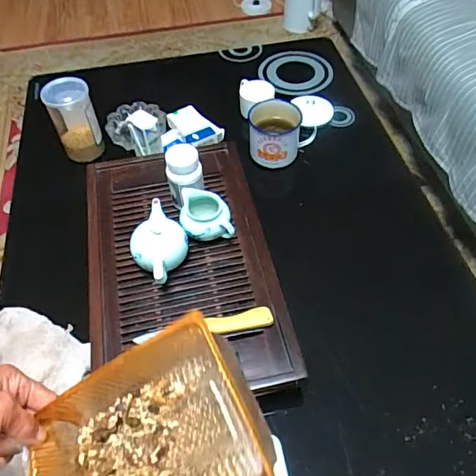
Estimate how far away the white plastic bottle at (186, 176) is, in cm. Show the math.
Edges: (167, 149), (181, 207)
True span ≈ 10.2 cm
Apparent span = √((181 - 167)² + (207 - 149)²) = 60 px
Focal length ≈ 450 px
Distance from the camera = focal length · true span / apparent span = 450 · 10.2 / 60 = 76.5 cm
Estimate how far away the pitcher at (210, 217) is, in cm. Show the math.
Edges: (179, 215), (230, 215)
True span ≈ 8.6 cm
Apparent span = 230 - 179 = 51 px
Distance from the camera = focal length · true span / apparent span = 450 · 8.6 / 51 = 75.9 cm
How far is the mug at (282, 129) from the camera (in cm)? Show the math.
Edges: (276, 98), (276, 169)
True span ≈ 14.5 cm
Apparent span = 169 - 98 = 71 px
Distance from the camera = focal length · true span / apparent span = 450 · 14.5 / 71 = 91.9 cm
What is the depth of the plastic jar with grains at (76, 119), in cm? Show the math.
Edges: (56, 78), (95, 159)
True span ≈ 18.4 cm
Apparent span = √((95 - 56)² + (159 - 78)²) = 90 px
Distance from the camera = focal length · true span / apparent span = 450 · 18.4 / 90 = 92.0 cm
